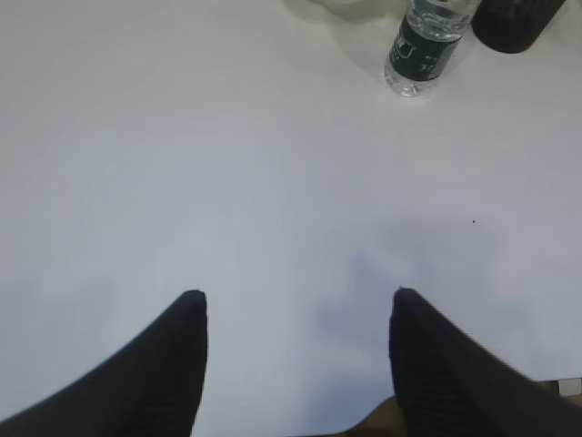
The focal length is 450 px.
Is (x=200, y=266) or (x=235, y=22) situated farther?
(x=235, y=22)

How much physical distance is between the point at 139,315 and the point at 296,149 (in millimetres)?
213

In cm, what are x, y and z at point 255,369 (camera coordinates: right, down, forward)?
(-2.9, 13.4, 36.4)

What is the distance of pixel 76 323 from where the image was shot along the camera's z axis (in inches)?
14.45

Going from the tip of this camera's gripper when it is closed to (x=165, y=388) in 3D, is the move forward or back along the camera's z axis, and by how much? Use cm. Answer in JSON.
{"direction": "back", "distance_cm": 3.4}

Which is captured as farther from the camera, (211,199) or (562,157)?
(562,157)

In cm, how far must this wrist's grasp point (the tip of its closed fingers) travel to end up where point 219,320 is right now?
27.3

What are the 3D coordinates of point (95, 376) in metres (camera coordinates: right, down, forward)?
(-0.034, 0.030, 0.079)

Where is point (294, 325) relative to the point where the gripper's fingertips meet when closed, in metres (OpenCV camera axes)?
(0.000, 0.072, 0.260)

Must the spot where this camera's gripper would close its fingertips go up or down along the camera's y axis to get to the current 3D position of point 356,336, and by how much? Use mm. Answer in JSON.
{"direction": "down", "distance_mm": 81}

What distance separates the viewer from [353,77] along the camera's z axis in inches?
19.59

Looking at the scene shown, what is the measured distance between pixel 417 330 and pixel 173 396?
0.05m

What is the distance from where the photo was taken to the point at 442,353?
8.6 cm

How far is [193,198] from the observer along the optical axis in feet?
1.38

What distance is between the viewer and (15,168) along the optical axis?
419mm

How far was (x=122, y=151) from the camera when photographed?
0.44 metres

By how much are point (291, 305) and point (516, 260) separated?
0.712ft

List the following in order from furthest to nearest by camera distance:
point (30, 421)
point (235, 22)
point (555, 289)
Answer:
point (235, 22) > point (555, 289) > point (30, 421)

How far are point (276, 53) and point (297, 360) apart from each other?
0.33m

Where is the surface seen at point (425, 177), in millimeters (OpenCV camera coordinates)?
(135, -27, 452)

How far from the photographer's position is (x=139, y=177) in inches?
16.77

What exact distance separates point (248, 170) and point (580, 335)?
335 millimetres

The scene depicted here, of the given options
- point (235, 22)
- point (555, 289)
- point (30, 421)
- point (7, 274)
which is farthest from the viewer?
point (235, 22)

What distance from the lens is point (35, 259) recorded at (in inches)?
15.19

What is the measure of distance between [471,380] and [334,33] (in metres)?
0.50

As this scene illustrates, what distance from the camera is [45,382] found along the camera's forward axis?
1.138ft
